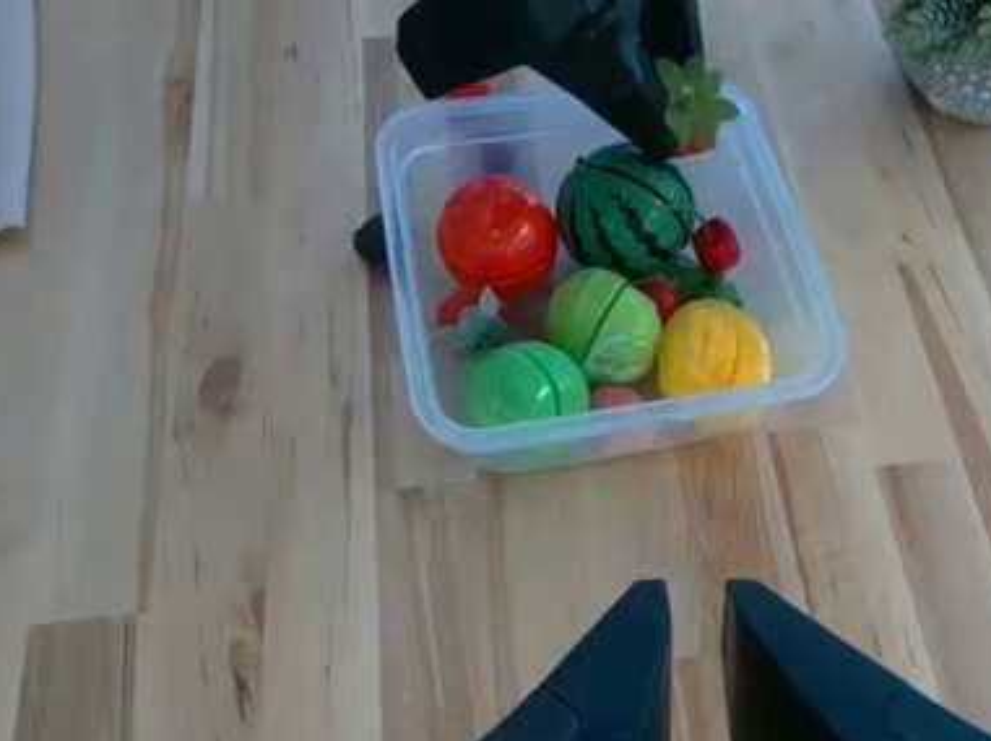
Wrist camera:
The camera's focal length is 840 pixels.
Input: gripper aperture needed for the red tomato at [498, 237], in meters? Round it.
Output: 0.06 meters
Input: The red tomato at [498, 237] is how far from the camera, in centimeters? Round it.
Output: 40 centimeters
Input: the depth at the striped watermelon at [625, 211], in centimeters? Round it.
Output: 38 centimeters
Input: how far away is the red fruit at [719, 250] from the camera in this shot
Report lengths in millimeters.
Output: 400 millimeters
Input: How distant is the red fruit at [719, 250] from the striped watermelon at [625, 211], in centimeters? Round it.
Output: 5 centimeters
